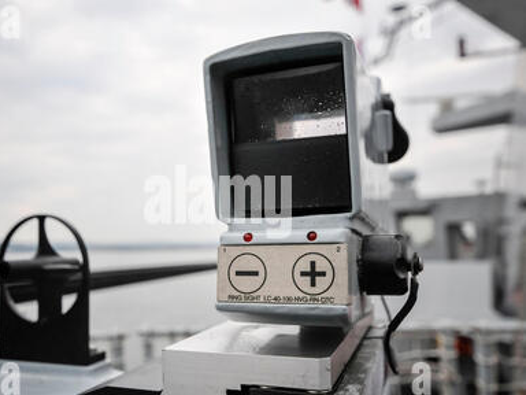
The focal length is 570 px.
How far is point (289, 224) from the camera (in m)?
0.266
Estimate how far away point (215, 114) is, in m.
0.283
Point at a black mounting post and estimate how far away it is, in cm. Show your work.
Location: (48, 298)
Endpoints: (37, 214), (51, 362)
Size in pixels = sqrt((51 - 37)**2 + (362 - 214)**2) = 149 px
Real size ~ 9.1 cm
Depth = focal length * real size / size in pixels = 570 * 9.1 / 149 = 34.8 cm
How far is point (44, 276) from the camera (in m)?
0.350
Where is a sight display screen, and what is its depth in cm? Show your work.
Location: (293, 136)
Endpoints: (274, 70), (315, 213)
Size in pixels = sqrt((315 - 274)**2 + (213 - 70)**2) = 149 px
Real size ~ 7.1 cm
Depth = focal length * real size / size in pixels = 570 * 7.1 / 149 = 27.2 cm
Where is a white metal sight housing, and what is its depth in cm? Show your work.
Location: (322, 165)
Endpoints: (297, 36), (300, 324)
Size in pixels = sqrt((300 - 297)**2 + (324 - 36)**2) = 288 px
Real size ~ 13.4 cm
Depth = focal length * real size / size in pixels = 570 * 13.4 / 288 = 26.5 cm
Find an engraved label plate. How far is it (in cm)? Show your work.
Location: (284, 274)
Endpoints: (218, 273), (347, 274)
Size in pixels = sqrt((347 - 218)**2 + (274 - 273)**2) = 129 px
Real size ~ 5.8 cm
Depth = focal length * real size / size in pixels = 570 * 5.8 / 129 = 25.6 cm
